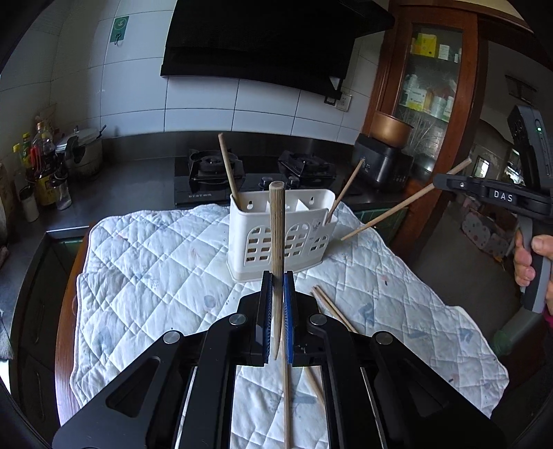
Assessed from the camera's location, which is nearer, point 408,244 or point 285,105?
point 285,105

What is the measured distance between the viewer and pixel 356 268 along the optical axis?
1.460 ft

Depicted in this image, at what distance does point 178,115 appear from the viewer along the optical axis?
80.3 cm

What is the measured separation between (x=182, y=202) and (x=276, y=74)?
0.714 meters

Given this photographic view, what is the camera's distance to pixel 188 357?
0.182 ft

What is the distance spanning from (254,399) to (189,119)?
102.0cm

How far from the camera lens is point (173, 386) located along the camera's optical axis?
41mm

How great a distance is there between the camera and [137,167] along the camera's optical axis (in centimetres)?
72.3

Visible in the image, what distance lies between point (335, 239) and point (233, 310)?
31.9 cm

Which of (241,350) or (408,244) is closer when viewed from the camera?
(241,350)

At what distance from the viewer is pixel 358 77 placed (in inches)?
39.88

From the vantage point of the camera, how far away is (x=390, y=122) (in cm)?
83.4

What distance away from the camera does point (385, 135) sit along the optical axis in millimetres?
881

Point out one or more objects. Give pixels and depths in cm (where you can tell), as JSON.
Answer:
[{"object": "white slotted utensil holder", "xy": [316, 229], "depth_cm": 36.1}, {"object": "slanting chopstick", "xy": [391, 212]}, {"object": "white quilted cloth", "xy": [156, 259], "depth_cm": 35.7}]

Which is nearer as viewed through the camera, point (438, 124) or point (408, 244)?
point (438, 124)

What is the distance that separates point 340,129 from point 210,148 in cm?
79.0

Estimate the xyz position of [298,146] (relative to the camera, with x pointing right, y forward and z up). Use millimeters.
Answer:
(109, 1132, 429)

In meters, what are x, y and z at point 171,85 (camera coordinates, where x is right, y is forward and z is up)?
(-0.473, 0.701, 0.604)
